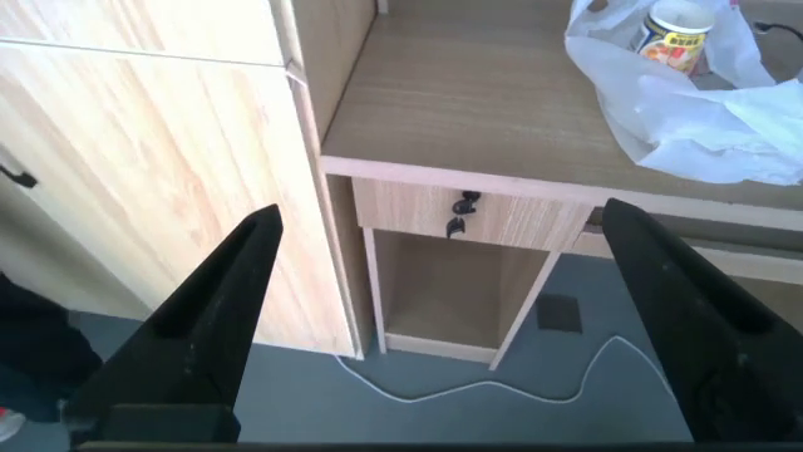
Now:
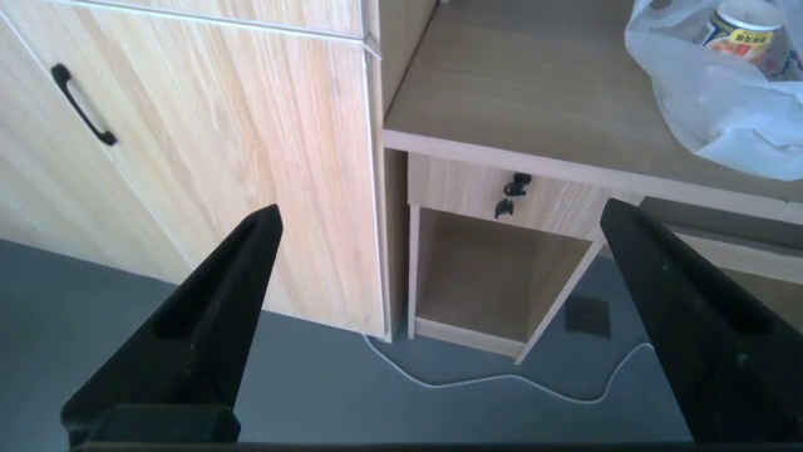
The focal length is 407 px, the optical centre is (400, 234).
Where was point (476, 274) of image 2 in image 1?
[443, 282]
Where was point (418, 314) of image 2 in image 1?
[387, 330]
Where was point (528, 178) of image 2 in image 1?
[477, 196]
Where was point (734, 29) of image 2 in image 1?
[667, 33]
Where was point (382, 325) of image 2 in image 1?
[350, 344]
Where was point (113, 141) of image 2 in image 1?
[33, 182]
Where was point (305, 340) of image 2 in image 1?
[274, 366]
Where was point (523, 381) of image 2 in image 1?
[500, 386]
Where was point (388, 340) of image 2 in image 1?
[359, 358]
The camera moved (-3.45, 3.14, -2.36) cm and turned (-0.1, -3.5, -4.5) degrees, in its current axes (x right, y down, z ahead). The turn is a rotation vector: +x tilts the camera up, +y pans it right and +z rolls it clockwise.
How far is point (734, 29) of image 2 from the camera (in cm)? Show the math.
Same point in image 1: (667, 33)
Lens distortion: too large to triangulate
Depth ~ 45.2 cm
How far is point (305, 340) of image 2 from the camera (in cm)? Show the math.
Same point in image 1: (274, 366)
Lens distortion: small
Corrected for the turn = (274, 366) rotated by (0.1, 3.5, 4.5) degrees = (291, 354)
Parallax in x = 291 - 305 = -14 px
Pixels from centre = 291 - 400 = -109 px
Depth = (focal length * move right - pixels from centre * move ahead) / parallax = (407 * (-3.45) - (-109) * (-2.36)) / (-14) = (-1404.15 - 257.24) / (-14) = -1661.39 / (-14) = 118.7 cm
